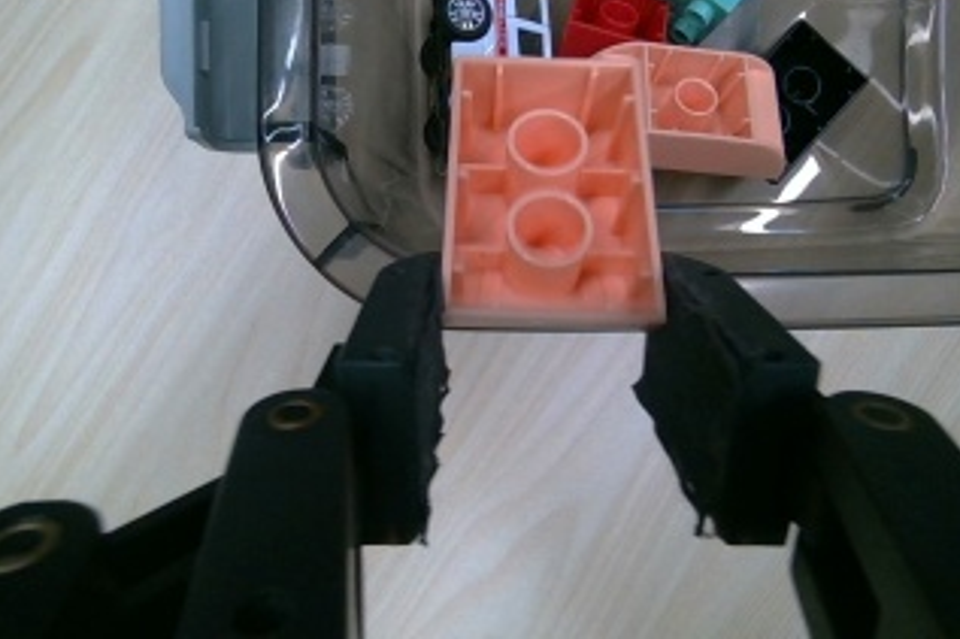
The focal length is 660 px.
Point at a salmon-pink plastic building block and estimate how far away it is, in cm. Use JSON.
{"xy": [549, 252], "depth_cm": 10.5}
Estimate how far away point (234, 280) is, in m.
0.244
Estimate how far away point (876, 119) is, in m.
0.249
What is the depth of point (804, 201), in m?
0.247
